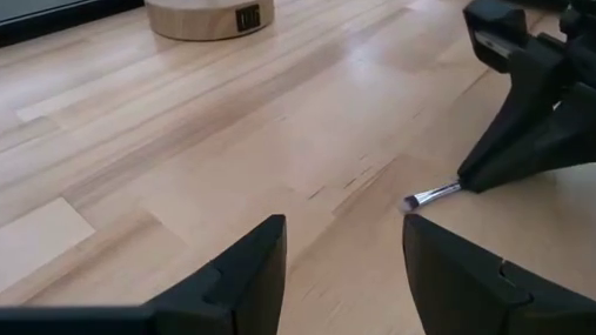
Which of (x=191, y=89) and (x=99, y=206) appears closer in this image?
(x=99, y=206)

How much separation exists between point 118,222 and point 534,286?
0.656ft

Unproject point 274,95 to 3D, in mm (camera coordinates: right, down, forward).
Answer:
(-19, -57, 306)

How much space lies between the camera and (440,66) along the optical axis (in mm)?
344

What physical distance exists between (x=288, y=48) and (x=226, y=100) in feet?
0.350

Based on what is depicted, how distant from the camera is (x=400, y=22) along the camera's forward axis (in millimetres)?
423

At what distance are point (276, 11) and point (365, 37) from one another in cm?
12.2

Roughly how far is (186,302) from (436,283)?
5.3 cm

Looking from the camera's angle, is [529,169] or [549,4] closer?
[529,169]

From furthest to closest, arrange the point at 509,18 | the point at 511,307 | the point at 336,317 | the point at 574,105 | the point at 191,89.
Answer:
the point at 191,89, the point at 509,18, the point at 574,105, the point at 336,317, the point at 511,307

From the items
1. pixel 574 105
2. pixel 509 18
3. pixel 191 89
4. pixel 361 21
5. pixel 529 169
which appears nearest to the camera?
pixel 574 105

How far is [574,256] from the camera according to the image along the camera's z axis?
0.618ft

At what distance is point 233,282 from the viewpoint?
68 millimetres

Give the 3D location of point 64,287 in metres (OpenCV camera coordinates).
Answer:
(-0.108, 0.056, 0.179)

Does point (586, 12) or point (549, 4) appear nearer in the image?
point (586, 12)

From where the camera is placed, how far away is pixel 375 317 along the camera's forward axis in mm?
167

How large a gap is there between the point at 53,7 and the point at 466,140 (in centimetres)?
44.2

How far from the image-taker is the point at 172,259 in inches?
7.51

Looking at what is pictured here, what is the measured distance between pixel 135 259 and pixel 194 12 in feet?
0.885

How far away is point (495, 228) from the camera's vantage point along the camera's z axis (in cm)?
20.3

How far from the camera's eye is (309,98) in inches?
11.99

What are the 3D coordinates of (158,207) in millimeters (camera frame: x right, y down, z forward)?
(-79, 22, 217)

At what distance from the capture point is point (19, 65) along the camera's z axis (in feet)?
1.153
